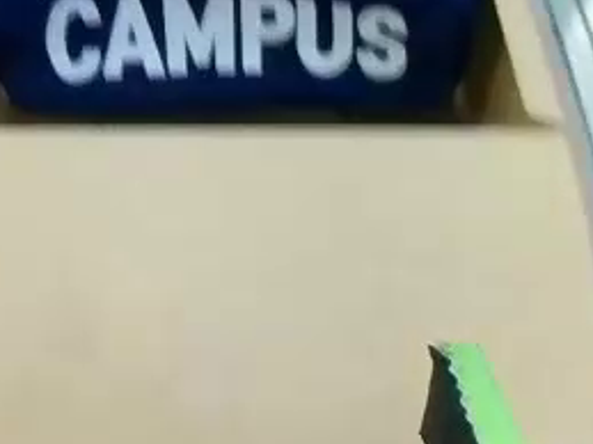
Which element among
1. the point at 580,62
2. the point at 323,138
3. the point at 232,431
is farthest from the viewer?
the point at 580,62

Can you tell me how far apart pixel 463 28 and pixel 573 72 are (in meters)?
0.35

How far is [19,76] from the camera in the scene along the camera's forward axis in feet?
1.03

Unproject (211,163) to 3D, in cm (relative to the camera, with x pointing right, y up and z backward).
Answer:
(-2.6, 1.8, -25.5)

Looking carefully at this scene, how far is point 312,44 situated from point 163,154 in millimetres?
95

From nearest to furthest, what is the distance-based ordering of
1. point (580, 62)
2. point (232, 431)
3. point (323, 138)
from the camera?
point (232, 431)
point (323, 138)
point (580, 62)

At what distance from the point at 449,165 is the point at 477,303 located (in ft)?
0.15

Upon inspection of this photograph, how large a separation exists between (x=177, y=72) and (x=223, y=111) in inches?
1.06

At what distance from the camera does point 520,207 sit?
0.25 metres

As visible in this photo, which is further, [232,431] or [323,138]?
[323,138]

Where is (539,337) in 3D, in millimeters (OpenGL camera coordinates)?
(70, -34, -232)

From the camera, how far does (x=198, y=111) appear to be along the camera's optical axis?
33.8 cm

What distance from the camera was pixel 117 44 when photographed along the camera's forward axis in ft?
1.03

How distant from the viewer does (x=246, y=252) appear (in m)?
0.24

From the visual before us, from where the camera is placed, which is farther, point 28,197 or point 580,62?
point 580,62

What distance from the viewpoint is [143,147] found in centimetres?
25.6

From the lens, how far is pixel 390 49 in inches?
12.63

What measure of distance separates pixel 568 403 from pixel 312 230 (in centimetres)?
9.0

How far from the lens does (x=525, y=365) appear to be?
8.99 inches

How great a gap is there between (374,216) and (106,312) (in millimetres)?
84

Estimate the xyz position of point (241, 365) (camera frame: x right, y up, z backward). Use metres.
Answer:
(-0.014, -0.039, -0.225)

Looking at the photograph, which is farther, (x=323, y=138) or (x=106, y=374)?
(x=323, y=138)

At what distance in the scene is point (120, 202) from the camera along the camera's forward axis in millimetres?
247
